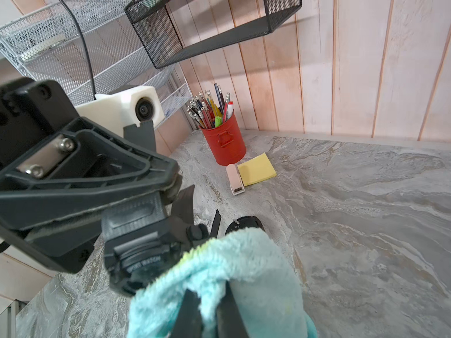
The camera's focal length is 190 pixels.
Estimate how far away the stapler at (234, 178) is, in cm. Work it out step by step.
Actual span ≈ 7.0 cm
Endpoints: (230, 164), (239, 193)
Span in pixels = √((239 - 230)² + (193 - 164)²) = 30 px
Distance from the camera = focal length × actual span / span in pixels = 190 × 7.0 / 30 = 44.3 cm
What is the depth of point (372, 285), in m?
0.247
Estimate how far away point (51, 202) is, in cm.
9.3
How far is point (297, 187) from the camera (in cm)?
39.3
